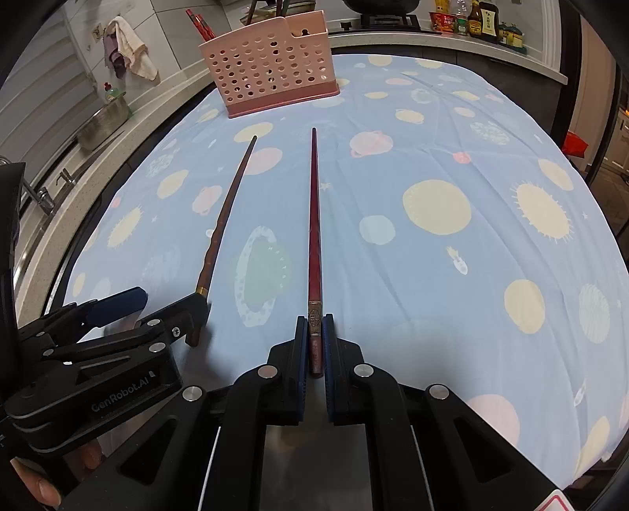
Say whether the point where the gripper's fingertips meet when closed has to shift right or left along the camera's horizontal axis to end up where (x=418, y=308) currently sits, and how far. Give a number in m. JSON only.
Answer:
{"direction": "right", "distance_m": 0.053}

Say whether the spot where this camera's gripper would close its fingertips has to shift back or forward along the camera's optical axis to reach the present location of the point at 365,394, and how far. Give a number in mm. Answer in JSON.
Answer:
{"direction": "back", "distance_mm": 62}

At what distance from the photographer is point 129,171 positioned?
367 millimetres

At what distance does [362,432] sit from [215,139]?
0.361 meters

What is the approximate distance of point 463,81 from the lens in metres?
0.298

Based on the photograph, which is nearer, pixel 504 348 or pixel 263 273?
pixel 504 348

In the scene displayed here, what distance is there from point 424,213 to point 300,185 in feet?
0.326

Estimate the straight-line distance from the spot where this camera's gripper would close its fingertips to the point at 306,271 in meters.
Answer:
0.037

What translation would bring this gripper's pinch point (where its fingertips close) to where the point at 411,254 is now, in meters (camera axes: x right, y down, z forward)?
(0.056, -0.042, 0.009)

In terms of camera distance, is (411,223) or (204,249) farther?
(204,249)

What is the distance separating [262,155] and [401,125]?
15.1 centimetres

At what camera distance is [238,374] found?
0.394 feet

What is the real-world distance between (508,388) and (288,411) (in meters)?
0.112

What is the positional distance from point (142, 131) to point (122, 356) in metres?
0.535

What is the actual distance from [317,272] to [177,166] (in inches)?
10.53

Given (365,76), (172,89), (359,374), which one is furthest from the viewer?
(172,89)

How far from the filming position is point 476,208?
14.7 cm

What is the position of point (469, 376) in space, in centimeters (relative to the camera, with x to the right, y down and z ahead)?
(7.7, 5.6, 9.5)

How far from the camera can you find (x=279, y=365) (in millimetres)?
82

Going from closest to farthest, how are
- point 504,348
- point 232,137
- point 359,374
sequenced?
point 359,374
point 504,348
point 232,137

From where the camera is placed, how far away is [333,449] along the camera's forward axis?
3.58 inches

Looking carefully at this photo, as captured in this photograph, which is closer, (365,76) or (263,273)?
(263,273)

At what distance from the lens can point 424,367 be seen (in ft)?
0.341

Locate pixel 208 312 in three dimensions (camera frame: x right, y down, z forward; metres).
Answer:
(-0.069, 0.031, 0.145)

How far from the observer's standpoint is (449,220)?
0.146m

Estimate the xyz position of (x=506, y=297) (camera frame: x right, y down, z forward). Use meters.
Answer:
(0.111, 0.019, 0.110)

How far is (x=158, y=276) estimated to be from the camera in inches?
6.80
